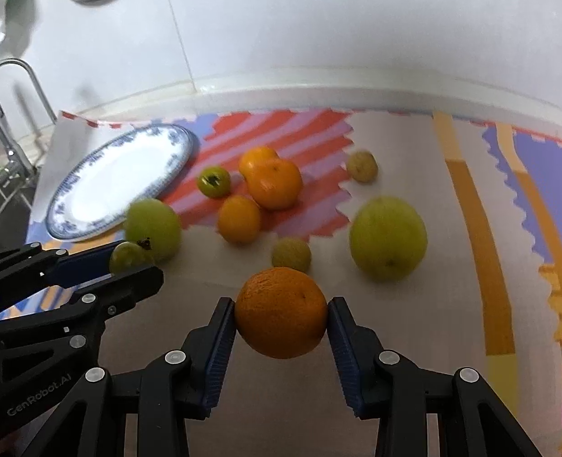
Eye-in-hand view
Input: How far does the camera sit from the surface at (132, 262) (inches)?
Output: Approximately 5.7 in
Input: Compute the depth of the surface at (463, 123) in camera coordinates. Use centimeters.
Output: Approximately 26.7 cm
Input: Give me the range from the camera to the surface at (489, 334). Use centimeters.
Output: Approximately 13.1 cm
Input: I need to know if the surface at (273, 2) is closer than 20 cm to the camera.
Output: No
